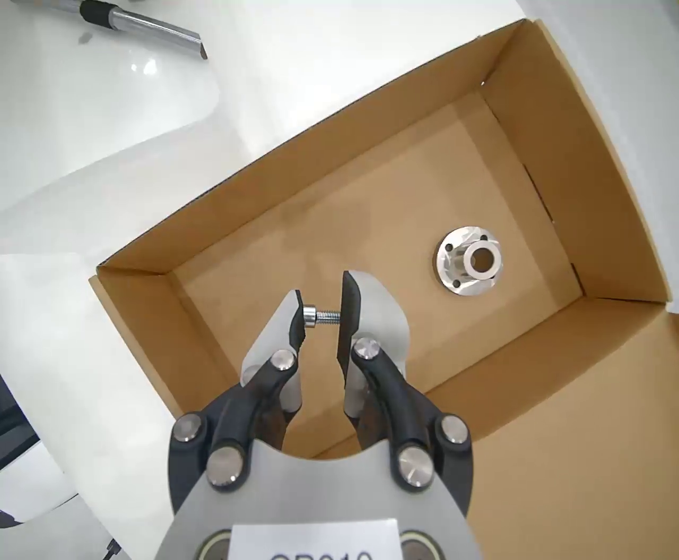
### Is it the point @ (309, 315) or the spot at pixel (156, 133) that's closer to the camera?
The point @ (309, 315).

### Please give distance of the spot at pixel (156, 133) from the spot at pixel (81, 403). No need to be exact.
243 mm.

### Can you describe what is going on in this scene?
A two-fingered gripper holds a small metal screw over an open cardboard box. A round, flanged metal part sits inside the box. The box rests on a glossy white surface, with a metal tool-like object near the upper left.

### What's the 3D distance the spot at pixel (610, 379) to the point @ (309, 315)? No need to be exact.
186 mm.

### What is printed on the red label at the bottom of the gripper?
The label is white, not red; its partly cut-off text seems to end in 010.

